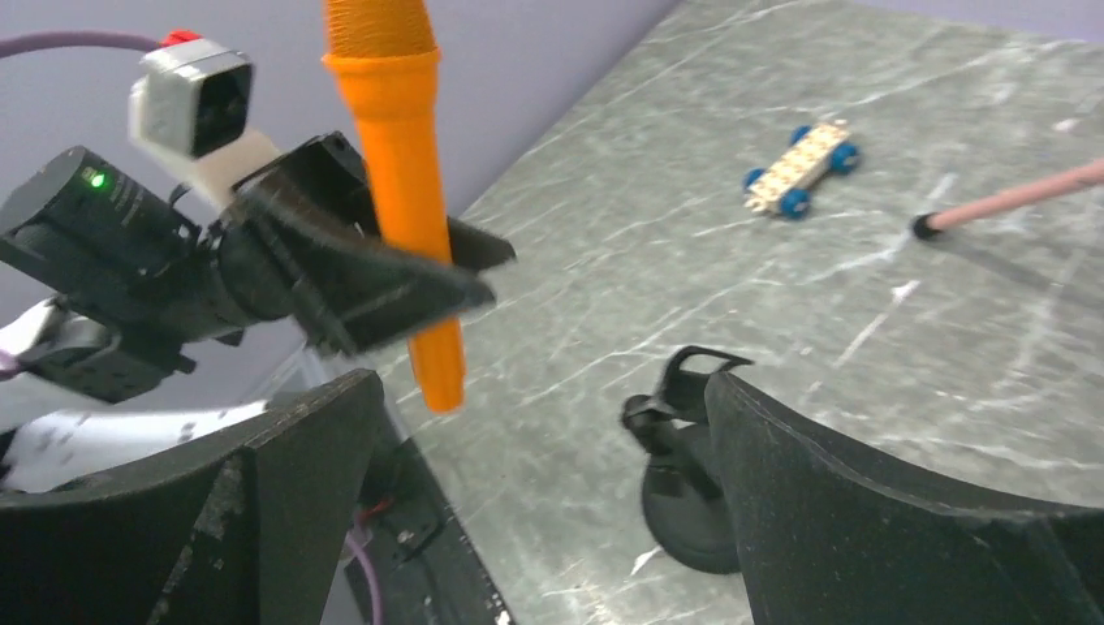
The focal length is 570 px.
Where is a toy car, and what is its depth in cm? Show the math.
Position in the image: (822, 152)
Endpoints: (757, 212), (847, 129)
Span in the image = √((847 - 757)² + (212 - 129)²) = 122 px
Real span ≈ 11.2 cm
Distance = focal length × real span / span in the image = 570 × 11.2 / 122 = 52.3 cm
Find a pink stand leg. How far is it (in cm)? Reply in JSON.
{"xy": [1078, 179], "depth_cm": 31.9}
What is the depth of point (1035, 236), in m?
0.430
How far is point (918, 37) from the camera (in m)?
0.577
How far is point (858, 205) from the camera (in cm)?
51.2
